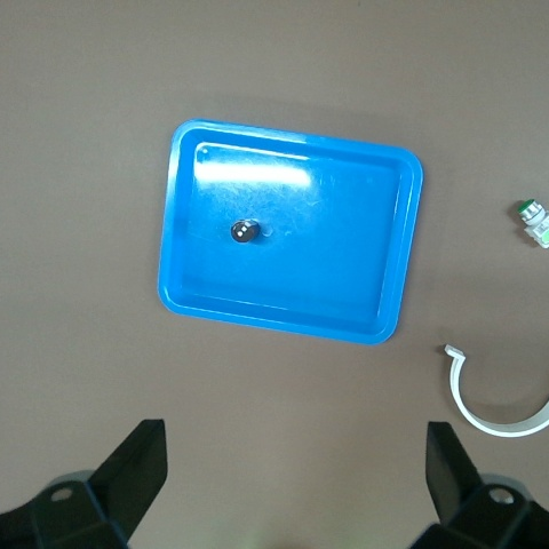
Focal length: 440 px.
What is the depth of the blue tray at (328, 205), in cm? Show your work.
Real size ≈ 33.2 cm
Edge pixels: (165, 211), (410, 250)
Size in pixels = √((410 - 165)² + (250 - 211)²) = 248 px
Distance from the camera = focal length × real size / size in pixels = 440 × 33.2 / 248 = 58.9 cm
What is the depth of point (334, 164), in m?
0.600
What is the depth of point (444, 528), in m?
0.087
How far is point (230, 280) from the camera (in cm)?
63.0
